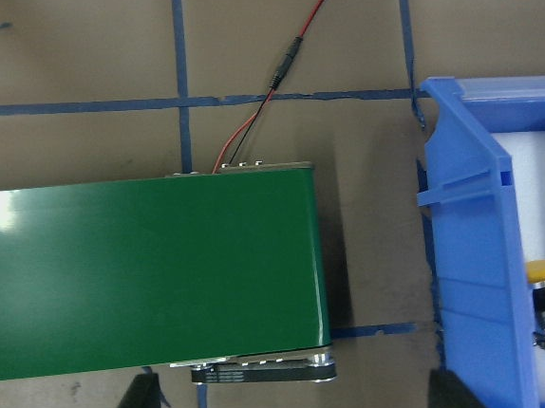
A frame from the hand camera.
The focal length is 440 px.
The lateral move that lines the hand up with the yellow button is 240 millimetres to the right.
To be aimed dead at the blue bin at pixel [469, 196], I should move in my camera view up.
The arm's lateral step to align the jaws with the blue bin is 155 millimetres to the right.
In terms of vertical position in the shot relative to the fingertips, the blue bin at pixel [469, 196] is further up.
